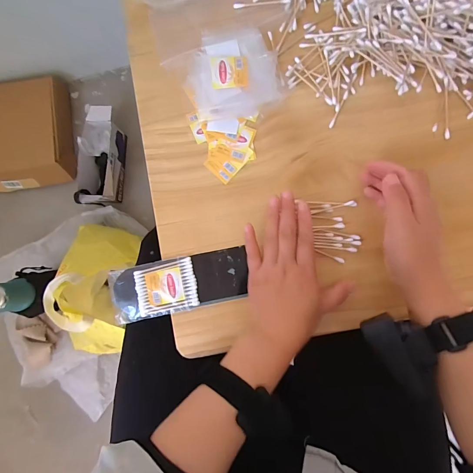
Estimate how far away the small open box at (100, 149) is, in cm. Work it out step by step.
Opposite edges: (103, 105), (98, 204)
Physical size ≈ 28.8 cm
Size in pixels = sqrt((103 - 98)^2 + (204 - 105)^2) = 99 px
Focal length ≈ 310 px
Distance from the camera = focal length * physical size / size in pixels = 310 * 28.8 / 99 = 90.2 cm
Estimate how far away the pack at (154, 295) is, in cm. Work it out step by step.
Opposite edges: (111, 299), (196, 280)
Physical size ≈ 10.5 cm
Size in pixels = sqrt((196 - 111)^2 + (299 - 280)^2) = 87 px
Distance from the camera = focal length * physical size / size in pixels = 310 * 10.5 / 87 = 37.4 cm
